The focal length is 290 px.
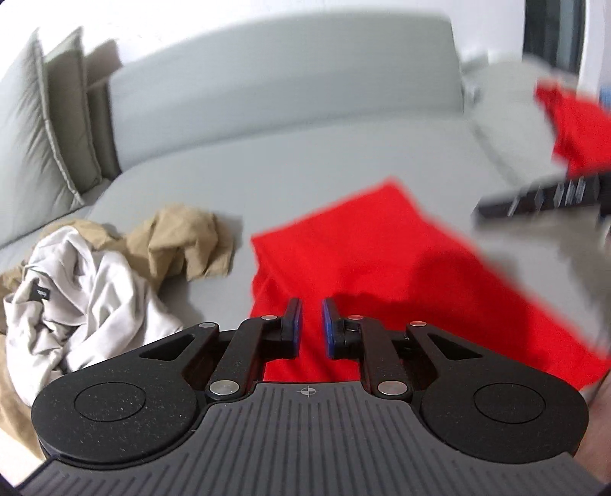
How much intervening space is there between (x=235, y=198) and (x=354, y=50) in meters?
0.41

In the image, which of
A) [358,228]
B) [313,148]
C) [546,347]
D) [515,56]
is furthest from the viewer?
[515,56]

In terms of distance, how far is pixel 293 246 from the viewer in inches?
9.57

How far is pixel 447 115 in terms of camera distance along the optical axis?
53.9 centimetres

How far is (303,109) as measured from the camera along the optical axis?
1.818 feet

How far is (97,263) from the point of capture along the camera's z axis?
0.745 feet

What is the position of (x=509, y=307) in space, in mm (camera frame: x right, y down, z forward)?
(146, 46, 170)

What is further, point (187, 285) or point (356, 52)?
point (356, 52)

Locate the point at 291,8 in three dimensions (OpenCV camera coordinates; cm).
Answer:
(-4.5, -56.7, 51.4)

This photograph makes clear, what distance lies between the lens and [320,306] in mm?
202

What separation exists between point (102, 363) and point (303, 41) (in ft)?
2.06

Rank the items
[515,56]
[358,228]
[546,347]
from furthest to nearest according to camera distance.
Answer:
[515,56], [358,228], [546,347]

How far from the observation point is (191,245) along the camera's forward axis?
0.869 ft

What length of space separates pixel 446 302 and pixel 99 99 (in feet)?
2.72

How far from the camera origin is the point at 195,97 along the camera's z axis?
539mm

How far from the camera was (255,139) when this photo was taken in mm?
547

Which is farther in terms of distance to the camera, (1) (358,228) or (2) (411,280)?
(1) (358,228)

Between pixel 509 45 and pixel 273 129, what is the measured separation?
772 mm

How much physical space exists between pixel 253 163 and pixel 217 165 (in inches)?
3.05

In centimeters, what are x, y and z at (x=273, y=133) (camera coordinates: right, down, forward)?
(-7.6, -22.8, 55.6)

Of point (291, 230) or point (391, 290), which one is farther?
point (291, 230)

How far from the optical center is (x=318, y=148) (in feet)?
1.57

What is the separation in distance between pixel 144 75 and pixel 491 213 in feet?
2.39
